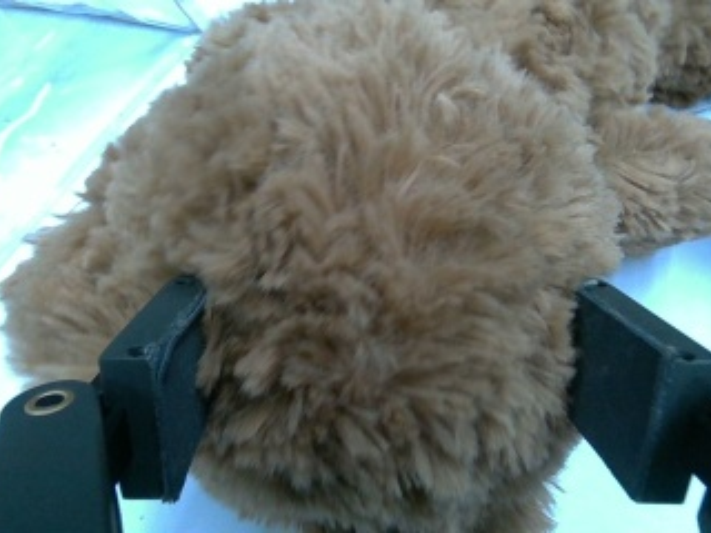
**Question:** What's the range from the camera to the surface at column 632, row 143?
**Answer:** 14.1 cm.

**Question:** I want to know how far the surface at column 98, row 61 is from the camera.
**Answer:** 30.1 cm.

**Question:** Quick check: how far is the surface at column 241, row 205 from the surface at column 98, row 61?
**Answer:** 29.2 cm.

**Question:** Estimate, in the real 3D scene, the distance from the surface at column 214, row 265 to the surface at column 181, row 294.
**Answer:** 0.7 cm.

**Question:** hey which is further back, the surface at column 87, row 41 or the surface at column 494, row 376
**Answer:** The surface at column 87, row 41.

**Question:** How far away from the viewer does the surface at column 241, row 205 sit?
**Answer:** 7.9 cm.

